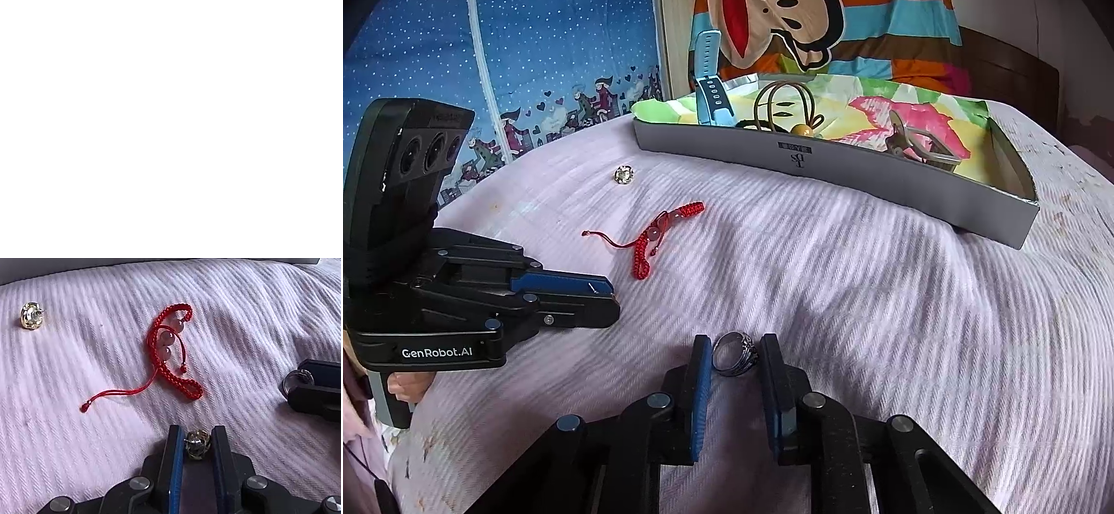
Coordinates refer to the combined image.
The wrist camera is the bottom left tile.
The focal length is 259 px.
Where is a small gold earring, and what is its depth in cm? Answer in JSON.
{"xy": [198, 445], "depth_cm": 10.8}
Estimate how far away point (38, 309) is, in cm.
12.1
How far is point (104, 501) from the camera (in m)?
0.07
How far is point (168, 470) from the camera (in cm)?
8.3
